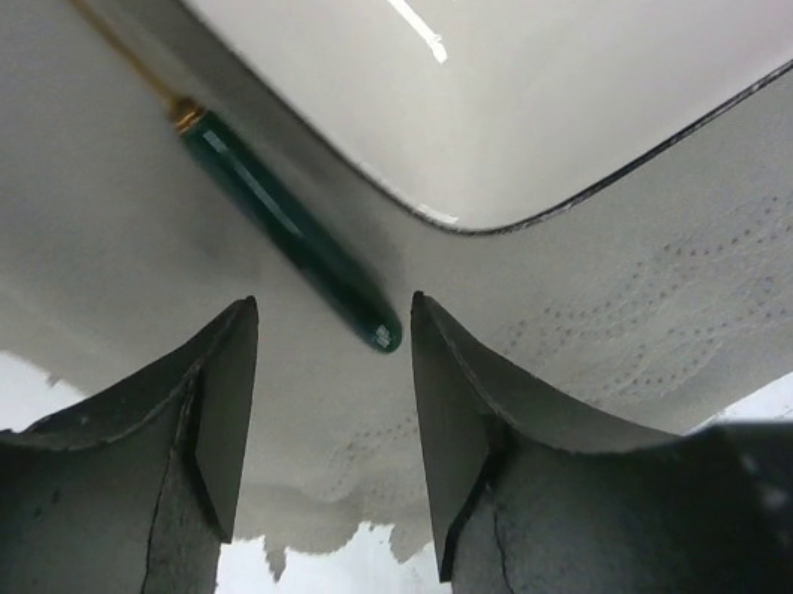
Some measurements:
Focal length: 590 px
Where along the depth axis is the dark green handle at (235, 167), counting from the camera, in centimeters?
~13.7 cm.
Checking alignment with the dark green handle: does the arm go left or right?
Left.
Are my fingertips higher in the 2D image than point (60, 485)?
Yes.
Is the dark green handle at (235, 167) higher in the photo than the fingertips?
Yes.
